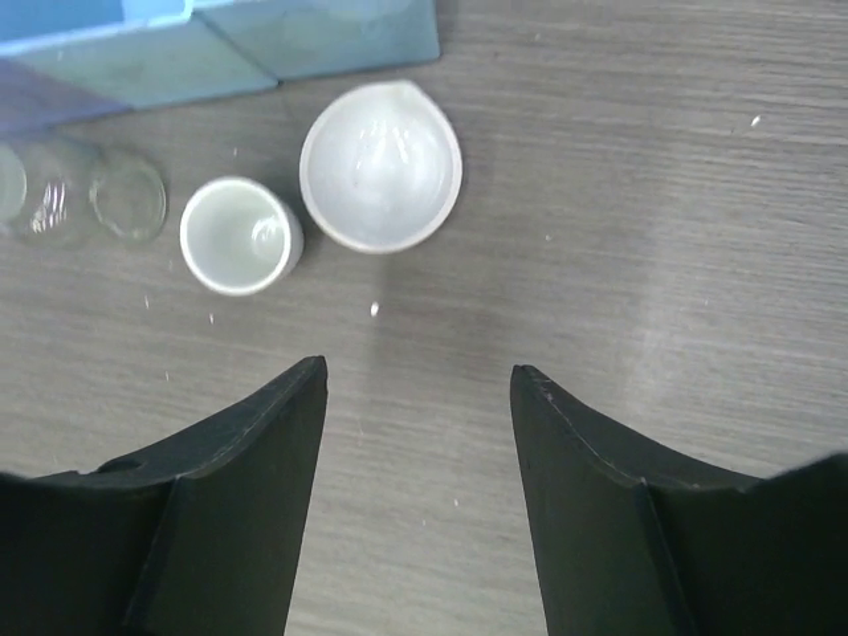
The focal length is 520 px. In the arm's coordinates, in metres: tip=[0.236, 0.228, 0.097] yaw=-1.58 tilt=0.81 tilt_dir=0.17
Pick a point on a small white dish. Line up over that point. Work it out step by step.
Small white dish: pixel (380, 159)
Spot straight below the gripper: (453, 344)
Gap right in the picture: about -0.028 m
Gap up in the picture: about 0.078 m
Picture right, in the arm's axes = (cos(yaw), sin(yaw)) = (cos(-1.58), sin(-1.58)) = (-0.009, -1.000)
Picture up, in the arm's axes = (-sin(yaw), cos(yaw)) = (1.000, -0.009)
Move = gap right * picture right + gap up * picture up = -0.028 * (-0.009, -1.000) + 0.078 * (1.000, -0.009) = (0.078, 0.027) m
New position = tip + move = (0.236, 0.228) + (0.078, 0.027) = (0.314, 0.255) m
Distance to move = sqrt(0.078^2 + 0.027^2) = 0.083 m
Lined up before moving (within 0.02 m)? 0.083 >= 0.02, so no
